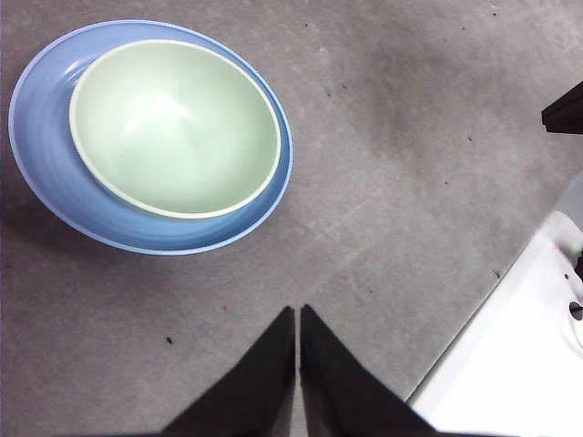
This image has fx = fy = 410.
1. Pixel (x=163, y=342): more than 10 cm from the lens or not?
yes
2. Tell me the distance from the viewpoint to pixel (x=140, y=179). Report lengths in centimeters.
about 30.8 cm
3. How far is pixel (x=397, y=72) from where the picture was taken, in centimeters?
about 48.2 cm
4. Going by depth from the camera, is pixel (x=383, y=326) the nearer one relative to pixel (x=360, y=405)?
no
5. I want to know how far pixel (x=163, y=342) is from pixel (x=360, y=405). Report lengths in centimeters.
about 23.7 cm
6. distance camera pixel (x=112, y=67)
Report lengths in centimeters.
about 29.7 cm
